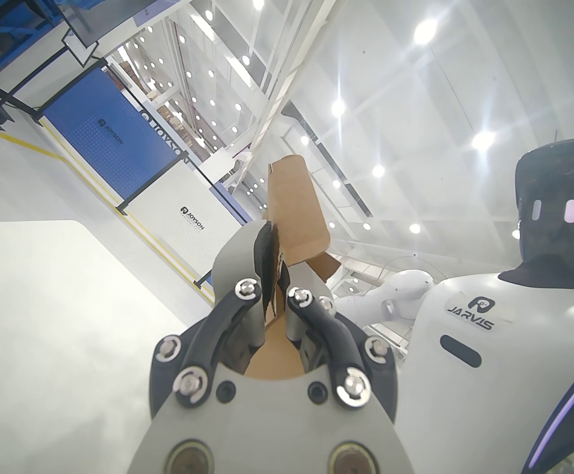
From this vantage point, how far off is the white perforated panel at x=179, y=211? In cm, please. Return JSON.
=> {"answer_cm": 284}
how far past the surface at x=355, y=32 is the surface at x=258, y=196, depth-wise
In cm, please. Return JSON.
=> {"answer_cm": 498}
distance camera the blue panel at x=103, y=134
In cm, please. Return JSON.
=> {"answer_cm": 254}
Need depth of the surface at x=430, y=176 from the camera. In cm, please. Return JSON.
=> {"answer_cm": 376}
